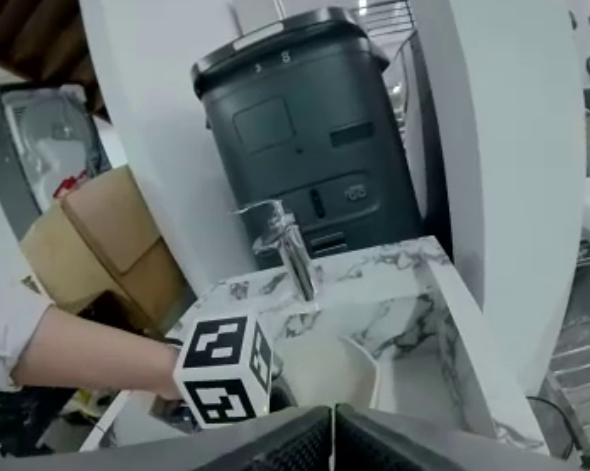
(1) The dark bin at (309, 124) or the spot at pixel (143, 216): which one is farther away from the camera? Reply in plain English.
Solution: The farther one is the spot at pixel (143, 216).
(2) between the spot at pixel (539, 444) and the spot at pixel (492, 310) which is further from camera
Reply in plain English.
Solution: The spot at pixel (492, 310) is the more distant one.
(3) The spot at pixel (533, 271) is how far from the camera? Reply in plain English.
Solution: 36.9 cm, roughly.
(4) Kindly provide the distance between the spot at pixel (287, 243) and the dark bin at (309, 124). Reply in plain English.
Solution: Looks like 44.7 cm.
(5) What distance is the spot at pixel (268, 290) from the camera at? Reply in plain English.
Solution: It's about 49.6 cm away.
